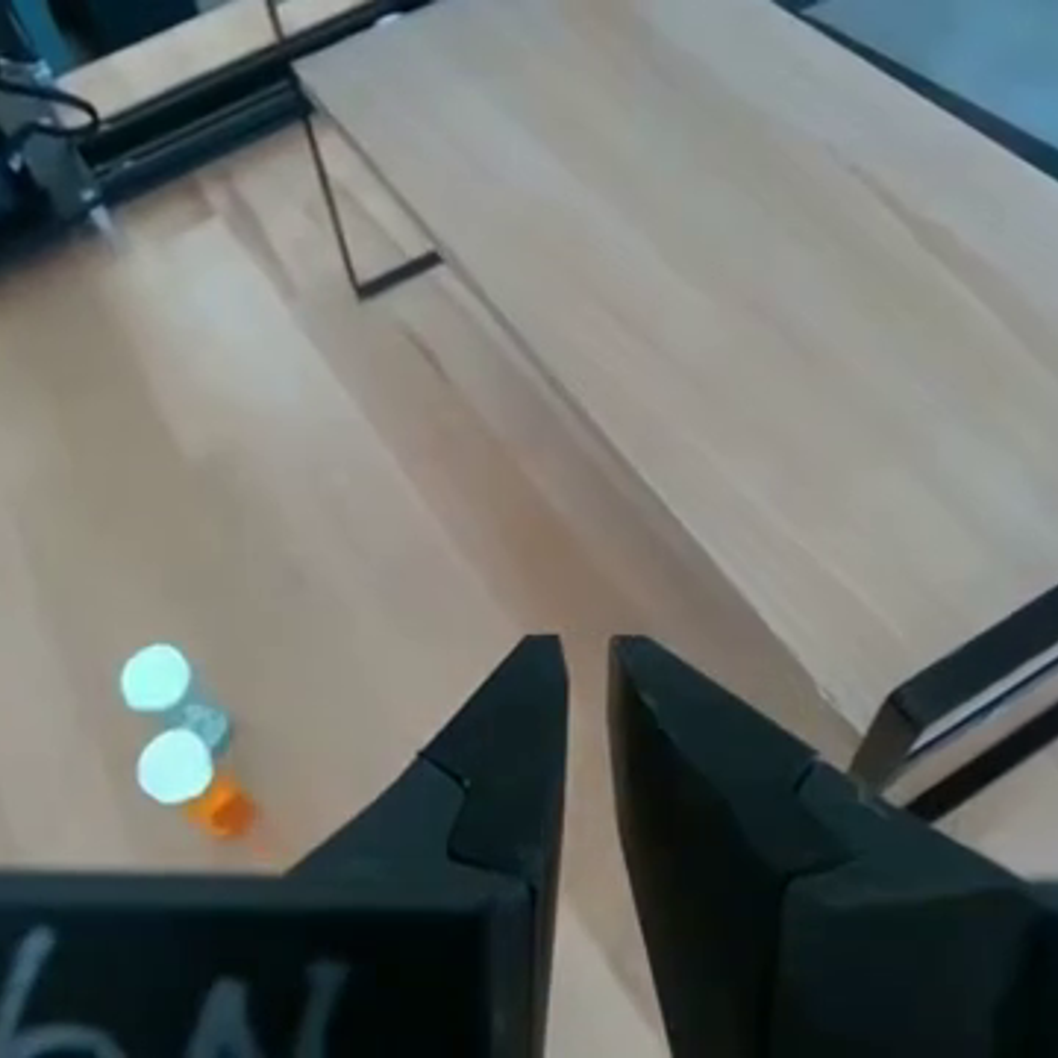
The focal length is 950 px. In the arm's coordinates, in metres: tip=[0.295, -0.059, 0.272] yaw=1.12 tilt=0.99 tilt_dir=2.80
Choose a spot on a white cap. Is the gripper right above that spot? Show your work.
White cap: at (177, 759)
Where the gripper would land: (644, 1031)
Offset right in the picture ~ -0.164 m
Offset up in the picture ~ 0.085 m
Picture right, in the arm's axes = (cos(yaw), sin(yaw)) = (cos(1.12), sin(1.12)) = (0.436, 0.900)
Picture up, in the arm's axes = (-sin(yaw), cos(yaw)) = (-0.900, 0.436)
Move = offset right * picture right + offset up * picture up = -0.164 * (0.436, 0.900) + 0.085 * (-0.900, 0.436) = (-0.148, -0.111) m
Goal = tip + move = (0.295, -0.059) + (-0.148, -0.111) = (0.147, -0.170) m
Length of the move = sqrt((-0.148)**2 + (-0.111)**2) = 0.185 m
Lined up (within 0.02 m)? 0.185 >= 0.02, so no
